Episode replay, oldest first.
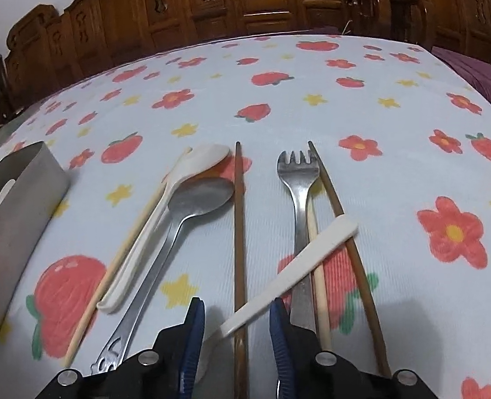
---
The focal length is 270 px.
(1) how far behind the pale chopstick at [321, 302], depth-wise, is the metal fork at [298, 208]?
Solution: 0.039 metres
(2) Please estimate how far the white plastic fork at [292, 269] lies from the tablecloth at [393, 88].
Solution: 0.279 metres
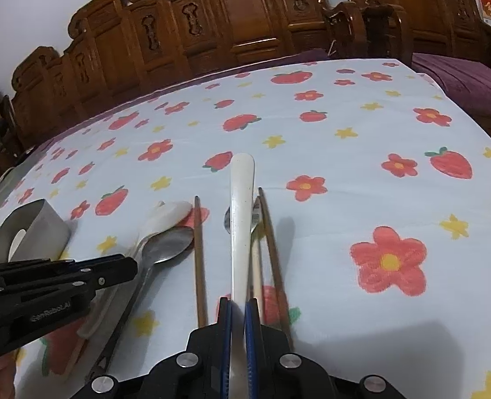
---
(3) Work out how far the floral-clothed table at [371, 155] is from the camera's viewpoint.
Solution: 0.247 metres
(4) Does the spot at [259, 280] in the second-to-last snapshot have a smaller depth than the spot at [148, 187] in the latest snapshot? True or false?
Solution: true
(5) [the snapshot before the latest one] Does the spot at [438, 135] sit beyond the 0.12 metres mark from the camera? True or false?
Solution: true
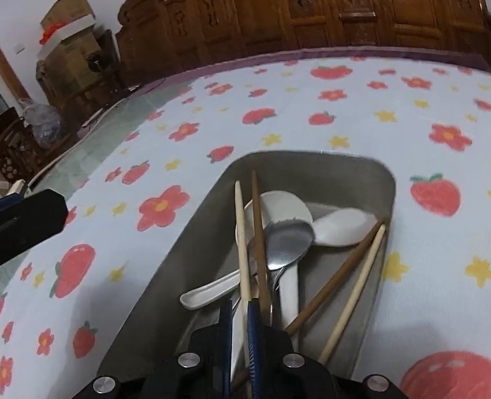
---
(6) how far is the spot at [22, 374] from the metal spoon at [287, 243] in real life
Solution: 0.320 metres
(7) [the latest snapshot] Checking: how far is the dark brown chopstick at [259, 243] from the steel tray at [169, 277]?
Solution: 0.061 metres
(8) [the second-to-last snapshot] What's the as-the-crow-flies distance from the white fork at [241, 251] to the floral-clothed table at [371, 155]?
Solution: 0.187 metres
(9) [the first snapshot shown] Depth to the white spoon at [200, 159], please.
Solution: 0.194 metres
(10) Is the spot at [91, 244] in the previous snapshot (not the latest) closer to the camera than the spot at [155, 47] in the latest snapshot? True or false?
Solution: true
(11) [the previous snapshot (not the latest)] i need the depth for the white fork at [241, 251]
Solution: 0.129 metres
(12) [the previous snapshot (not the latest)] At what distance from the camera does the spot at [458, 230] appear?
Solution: 0.158 metres
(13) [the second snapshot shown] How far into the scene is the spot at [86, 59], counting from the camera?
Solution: 1.208 metres
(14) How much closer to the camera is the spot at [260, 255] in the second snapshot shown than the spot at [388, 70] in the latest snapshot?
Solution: 0.220 metres
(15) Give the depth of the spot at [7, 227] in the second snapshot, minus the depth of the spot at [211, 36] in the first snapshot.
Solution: -0.789 metres
